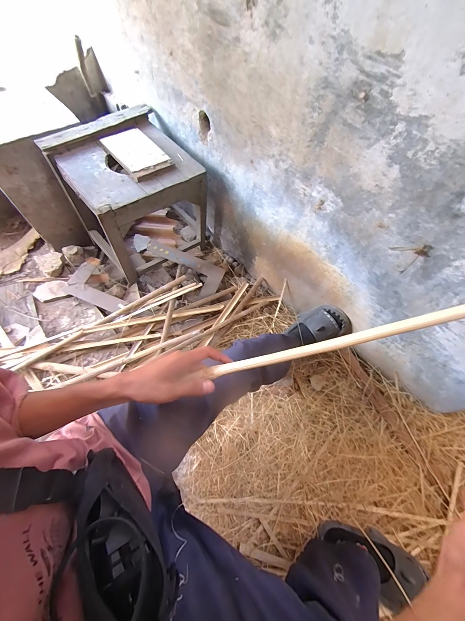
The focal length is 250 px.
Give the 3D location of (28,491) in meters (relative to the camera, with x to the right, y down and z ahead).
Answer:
(-0.209, 0.186, 0.253)

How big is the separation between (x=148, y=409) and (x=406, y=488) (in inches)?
33.72

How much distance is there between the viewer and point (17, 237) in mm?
1213

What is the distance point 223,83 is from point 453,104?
1.777ft

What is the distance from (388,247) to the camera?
0.629 metres

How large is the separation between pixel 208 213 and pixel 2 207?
1021mm

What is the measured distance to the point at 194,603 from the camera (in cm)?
37.5

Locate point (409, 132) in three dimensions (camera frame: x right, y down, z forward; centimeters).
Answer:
(33.5, -33.7, 46.6)

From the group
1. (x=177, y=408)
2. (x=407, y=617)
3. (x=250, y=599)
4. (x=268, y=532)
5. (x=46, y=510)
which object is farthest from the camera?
(x=268, y=532)

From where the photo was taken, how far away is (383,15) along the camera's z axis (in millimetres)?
404

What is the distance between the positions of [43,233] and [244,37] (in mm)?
1090

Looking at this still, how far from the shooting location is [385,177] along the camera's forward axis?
54.6 cm

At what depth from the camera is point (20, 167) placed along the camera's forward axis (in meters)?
0.901

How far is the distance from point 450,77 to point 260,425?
36.80 inches

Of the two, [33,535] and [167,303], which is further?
[167,303]

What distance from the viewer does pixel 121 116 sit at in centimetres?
95.8

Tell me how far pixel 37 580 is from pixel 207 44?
1.079 metres

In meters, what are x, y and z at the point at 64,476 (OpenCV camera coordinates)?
(-0.202, 0.199, 0.295)

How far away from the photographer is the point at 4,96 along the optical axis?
111.7 cm

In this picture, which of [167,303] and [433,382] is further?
[167,303]

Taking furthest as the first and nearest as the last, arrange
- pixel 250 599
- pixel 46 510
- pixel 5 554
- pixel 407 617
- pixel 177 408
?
1. pixel 177 408
2. pixel 250 599
3. pixel 46 510
4. pixel 407 617
5. pixel 5 554

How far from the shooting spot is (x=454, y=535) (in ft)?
0.757

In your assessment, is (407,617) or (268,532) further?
(268,532)
